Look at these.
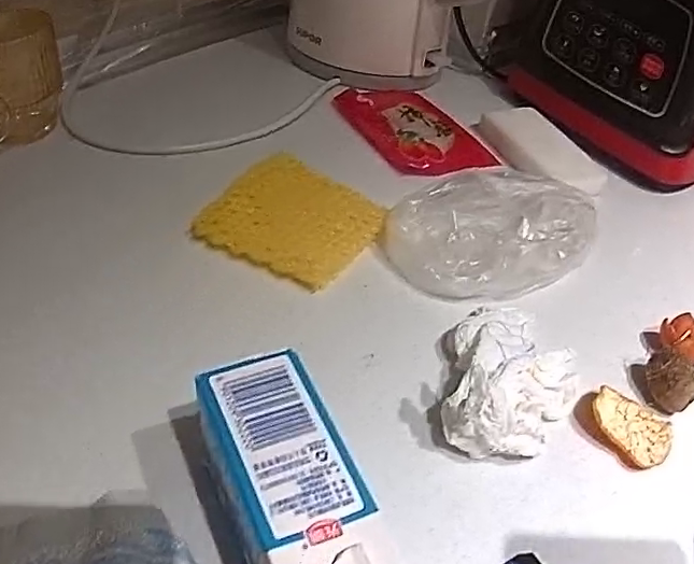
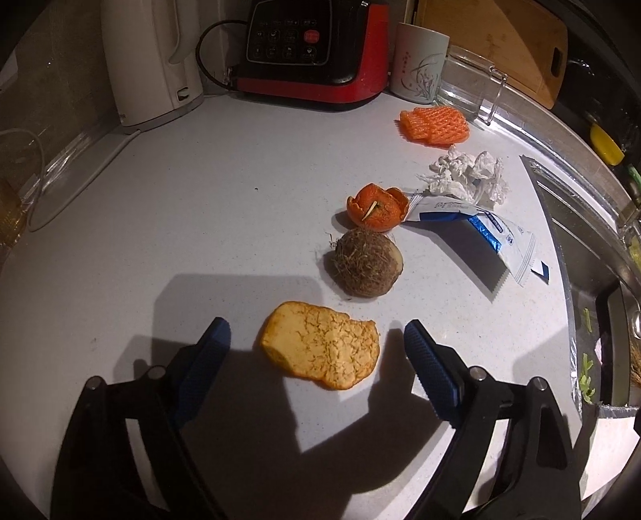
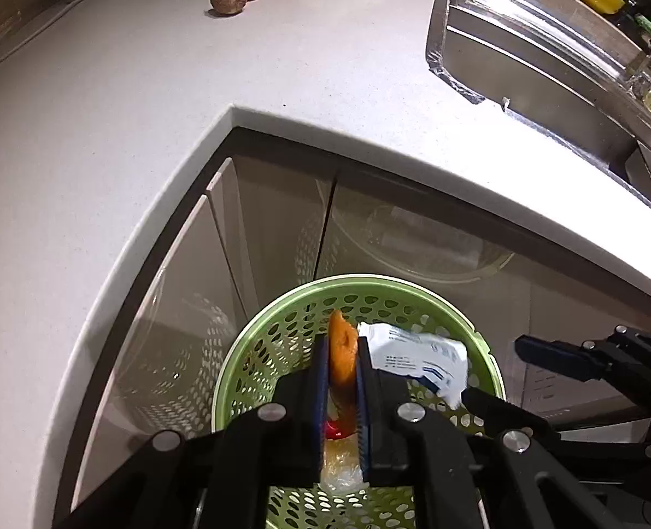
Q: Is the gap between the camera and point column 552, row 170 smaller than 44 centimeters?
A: Yep.
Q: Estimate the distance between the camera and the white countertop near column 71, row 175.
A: 14.8 centimeters.
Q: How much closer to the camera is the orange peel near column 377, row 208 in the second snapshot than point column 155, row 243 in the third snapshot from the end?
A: 24.1 centimeters.
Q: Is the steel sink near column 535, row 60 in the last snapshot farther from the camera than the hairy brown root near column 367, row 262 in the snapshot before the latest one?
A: Yep.
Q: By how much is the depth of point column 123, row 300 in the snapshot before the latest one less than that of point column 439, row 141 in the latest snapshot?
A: 6.5 centimeters.
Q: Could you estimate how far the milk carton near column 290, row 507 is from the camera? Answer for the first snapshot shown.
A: 20.6 centimeters.
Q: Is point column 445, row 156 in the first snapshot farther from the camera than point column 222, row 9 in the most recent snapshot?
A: Yep.
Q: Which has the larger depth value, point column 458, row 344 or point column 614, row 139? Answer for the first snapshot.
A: Point column 614, row 139.
